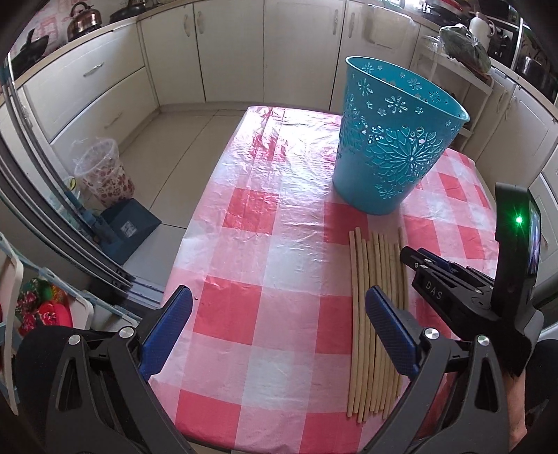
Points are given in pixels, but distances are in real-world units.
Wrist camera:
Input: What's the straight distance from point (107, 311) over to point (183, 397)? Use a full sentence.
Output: Measured in 3D, the distance from point (107, 311) to point (183, 397) is 16.1 in.
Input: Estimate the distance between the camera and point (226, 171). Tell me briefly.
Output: Point (226, 171) lies at roughly 10.5 in from the camera.
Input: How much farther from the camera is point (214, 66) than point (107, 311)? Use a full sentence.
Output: Measured from the camera, point (214, 66) sits behind point (107, 311) by 21.2 in.
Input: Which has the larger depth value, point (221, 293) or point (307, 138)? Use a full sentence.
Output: Given point (221, 293) and point (307, 138), the farther one from the lens is point (307, 138).
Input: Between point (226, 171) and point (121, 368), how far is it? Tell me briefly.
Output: The 3D distance between point (121, 368) and point (226, 171) comes to 9.9 in.
